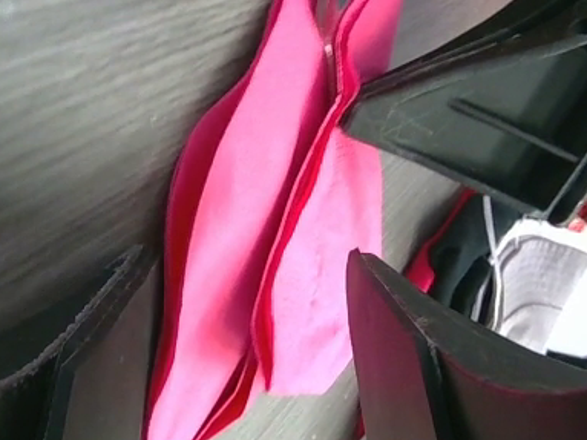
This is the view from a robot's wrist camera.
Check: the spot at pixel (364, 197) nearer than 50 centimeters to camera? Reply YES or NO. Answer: YES
